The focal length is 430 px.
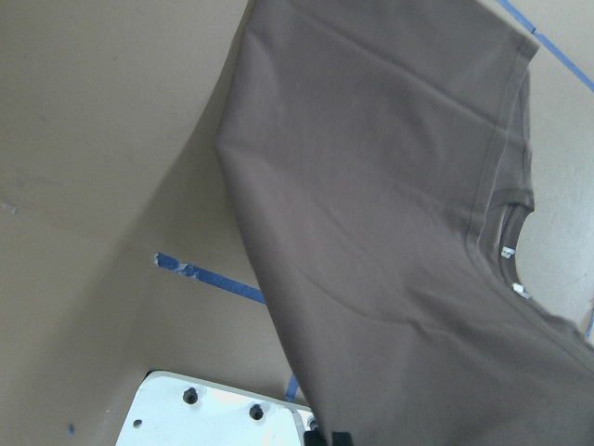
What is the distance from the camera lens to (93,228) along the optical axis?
321 mm

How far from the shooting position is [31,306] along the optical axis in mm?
307

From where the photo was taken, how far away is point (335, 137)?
396 mm

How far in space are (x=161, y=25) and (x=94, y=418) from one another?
306 mm

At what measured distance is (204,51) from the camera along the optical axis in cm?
34.8

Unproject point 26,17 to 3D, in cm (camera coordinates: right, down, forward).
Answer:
(-18.7, -14.4, 29.6)

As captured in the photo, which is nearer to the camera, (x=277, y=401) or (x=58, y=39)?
(x=58, y=39)

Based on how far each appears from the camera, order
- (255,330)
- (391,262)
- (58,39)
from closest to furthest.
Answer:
1. (58,39)
2. (255,330)
3. (391,262)

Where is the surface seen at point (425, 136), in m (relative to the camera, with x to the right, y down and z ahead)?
(0.129, -0.090, 0.436)

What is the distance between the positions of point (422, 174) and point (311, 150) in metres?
0.123

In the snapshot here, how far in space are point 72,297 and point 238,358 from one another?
14.1 centimetres

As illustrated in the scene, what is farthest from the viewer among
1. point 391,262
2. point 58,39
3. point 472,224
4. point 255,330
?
point 472,224

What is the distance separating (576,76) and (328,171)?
37.8 cm

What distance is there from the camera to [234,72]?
0.358m

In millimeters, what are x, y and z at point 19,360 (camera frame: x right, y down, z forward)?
(-198, 96, 307)

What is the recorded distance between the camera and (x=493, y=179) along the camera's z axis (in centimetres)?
48.0

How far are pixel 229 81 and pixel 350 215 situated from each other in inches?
6.21

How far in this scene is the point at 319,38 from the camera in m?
0.387

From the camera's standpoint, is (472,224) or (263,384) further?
(472,224)

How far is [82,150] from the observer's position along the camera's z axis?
315mm

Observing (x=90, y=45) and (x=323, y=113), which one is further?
(x=323, y=113)

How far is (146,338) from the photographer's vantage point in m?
0.340

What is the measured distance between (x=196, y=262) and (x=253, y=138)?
4.46 inches
